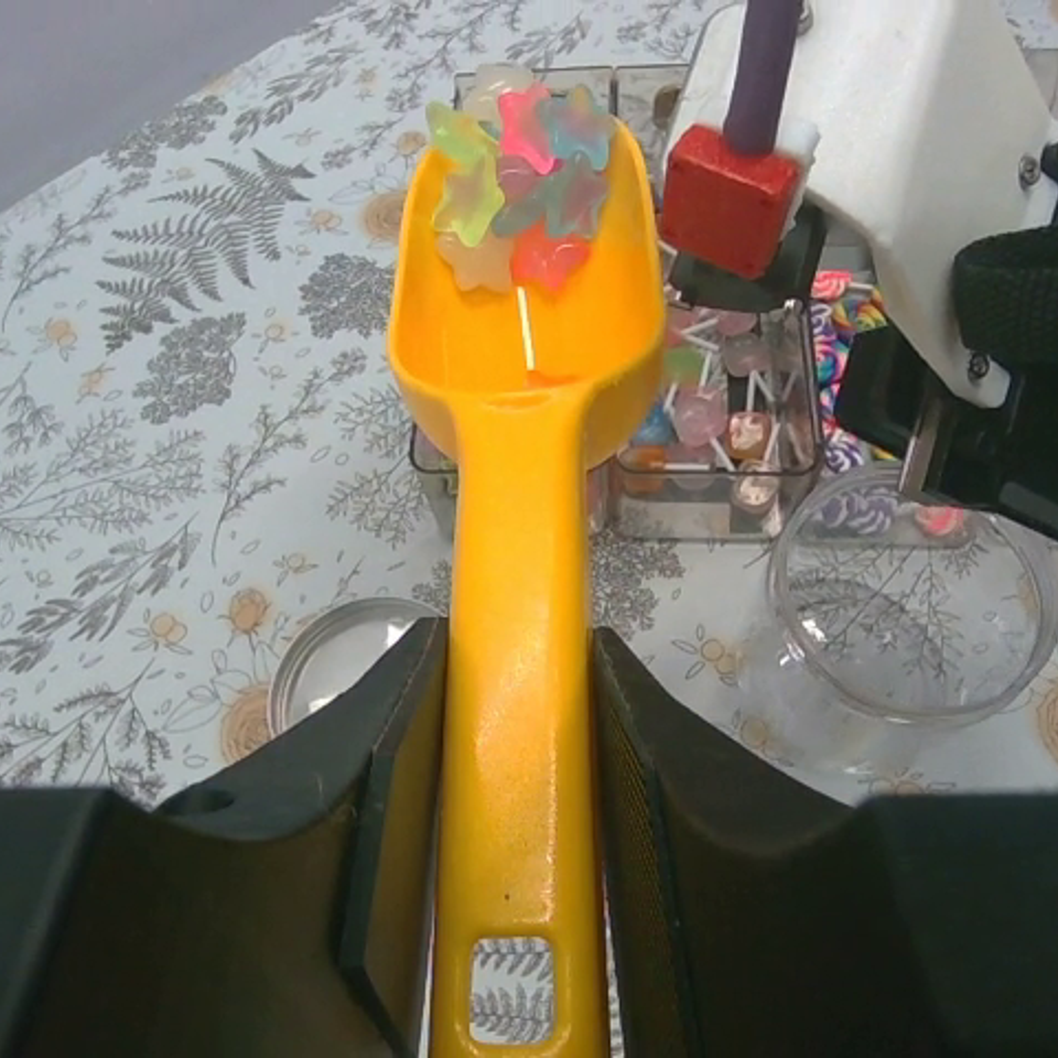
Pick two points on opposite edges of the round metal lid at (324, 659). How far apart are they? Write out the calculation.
Actual size ≈ 6.8 cm
Opposite edges: (270, 704), (398, 600)
Apparent size = √((398 − 270)² + (704 − 600)²) = 165 px
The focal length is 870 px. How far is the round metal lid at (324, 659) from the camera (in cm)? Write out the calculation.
Distance = focal length × actual size ÷ apparent size = 870 × 6.8 ÷ 165 = 35.9 cm
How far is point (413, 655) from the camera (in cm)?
12.5
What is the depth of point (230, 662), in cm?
37.1
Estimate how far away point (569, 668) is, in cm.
12.7
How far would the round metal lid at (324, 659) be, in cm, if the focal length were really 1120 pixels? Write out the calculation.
Distance = focal length × actual size ÷ apparent size = 1120 × 6.8 ÷ 165 = 46.2 cm
